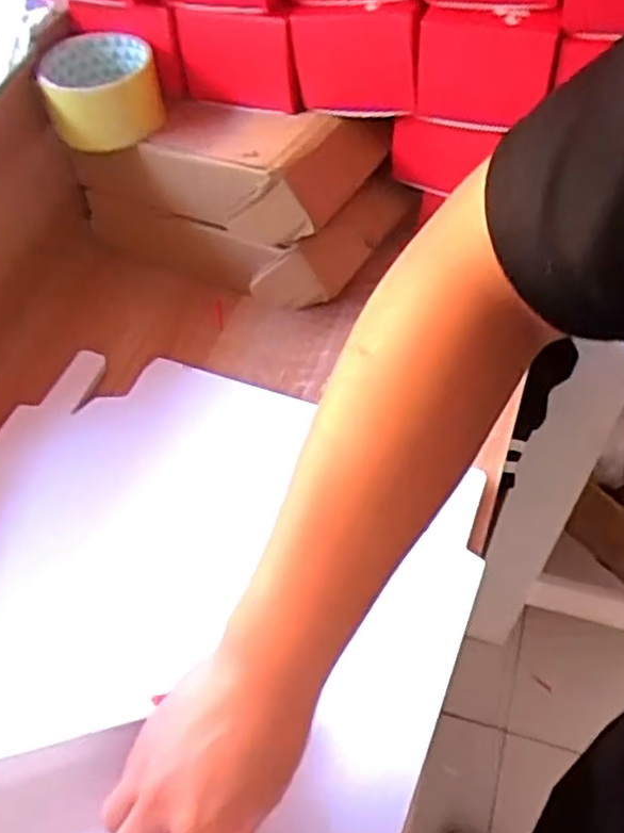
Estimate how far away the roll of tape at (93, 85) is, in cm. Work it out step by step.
Edges: (40, 89), (160, 90)
Actual span ≈ 9.0 cm
Span in the image = √((160 − 40)² + (90 − 89)²) = 120 px
Focal length ≈ 750 px
Depth = focal length × actual span / span in the image = 750 × 9.0 / 120 = 56.2 cm
